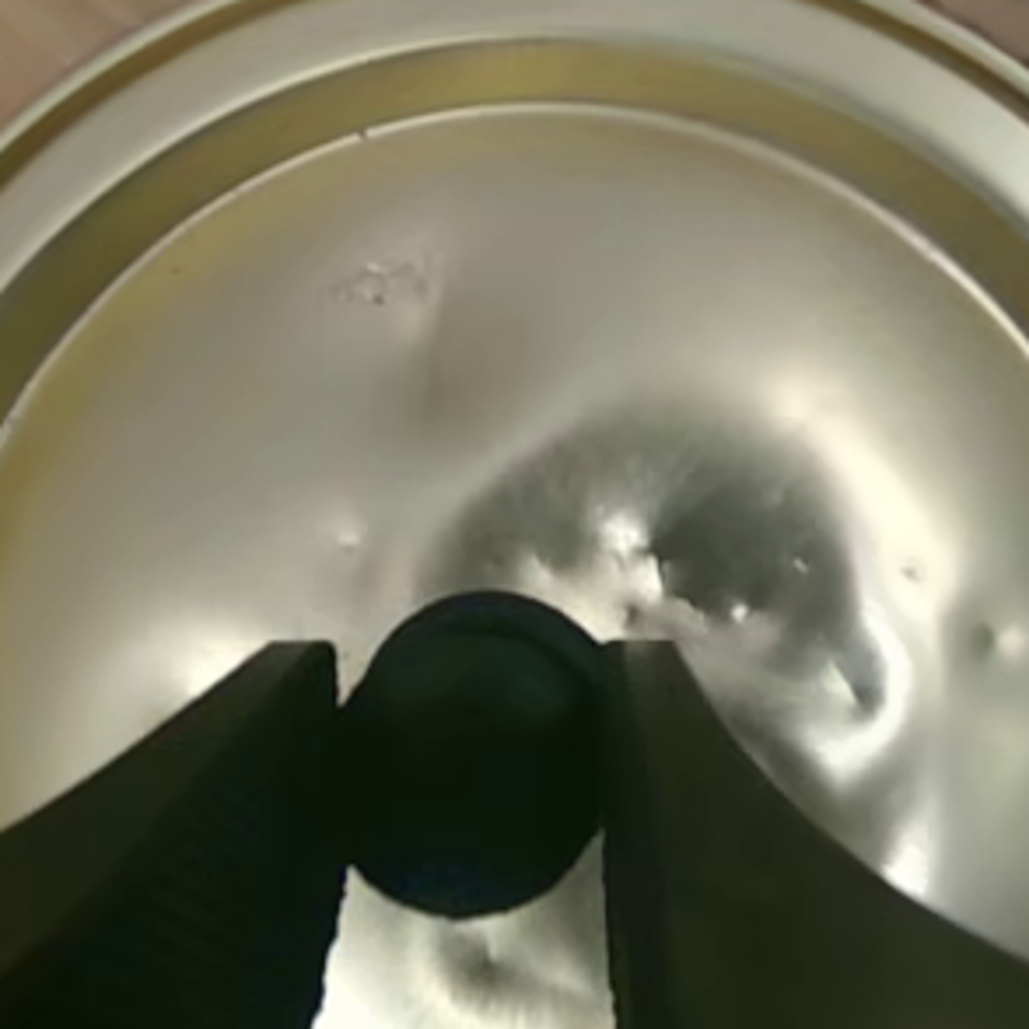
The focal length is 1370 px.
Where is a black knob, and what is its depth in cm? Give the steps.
Position in the image: (477, 754)
Endpoints: (474, 596), (474, 918)
Size in the image = 918 - 596 = 322 px
Real size: about 2.9 cm
Depth = focal length * real size / size in the image = 1370 * 2.9 / 322 = 12.3 cm
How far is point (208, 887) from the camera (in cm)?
9.0
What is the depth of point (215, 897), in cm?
9.2
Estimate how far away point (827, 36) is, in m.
0.149
